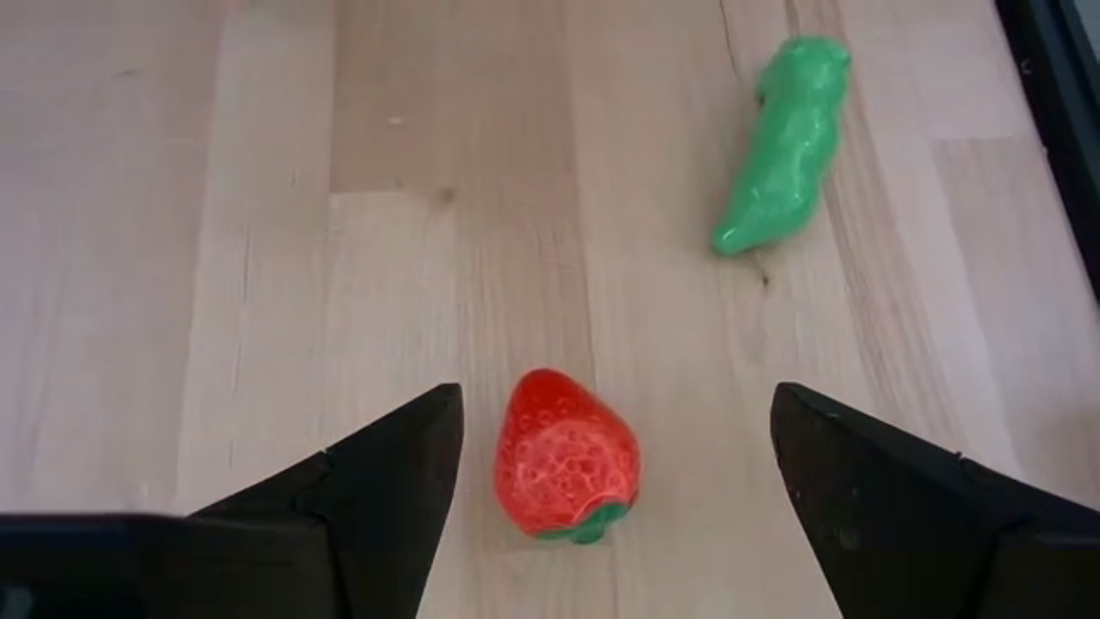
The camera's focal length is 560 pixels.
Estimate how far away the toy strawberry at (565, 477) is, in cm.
14.7
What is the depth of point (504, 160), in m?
0.215
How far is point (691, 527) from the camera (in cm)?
18.1
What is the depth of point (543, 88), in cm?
22.4
